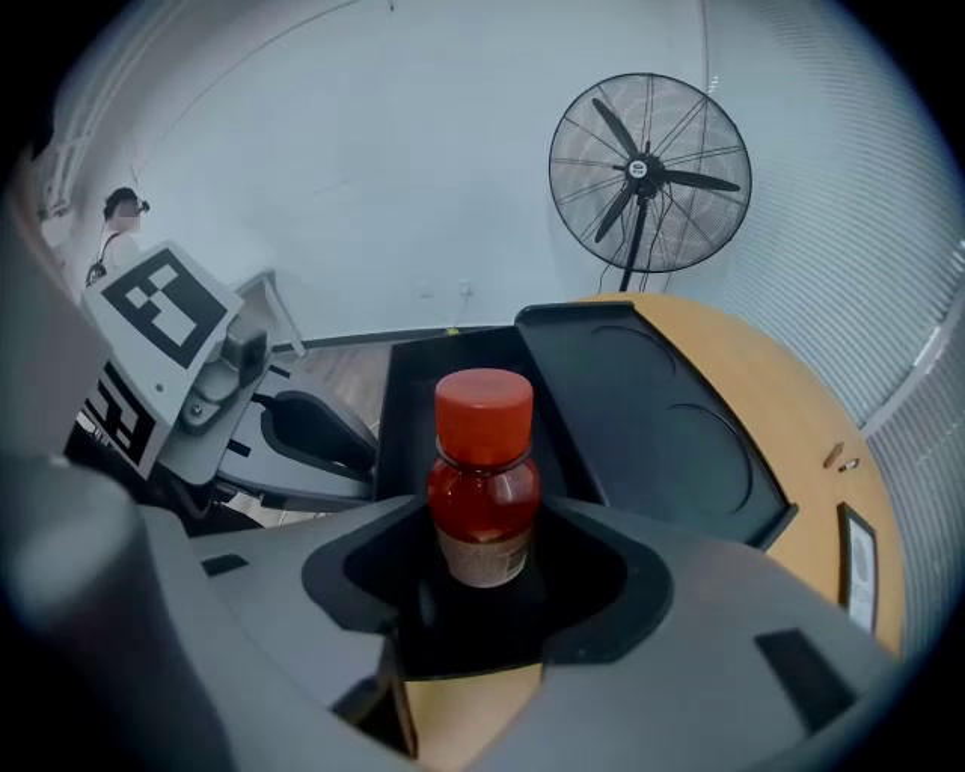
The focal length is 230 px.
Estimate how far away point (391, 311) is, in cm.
144.2
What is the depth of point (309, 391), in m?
0.140
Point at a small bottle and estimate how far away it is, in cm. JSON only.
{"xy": [484, 478], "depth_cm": 7.0}
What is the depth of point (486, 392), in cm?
6.7
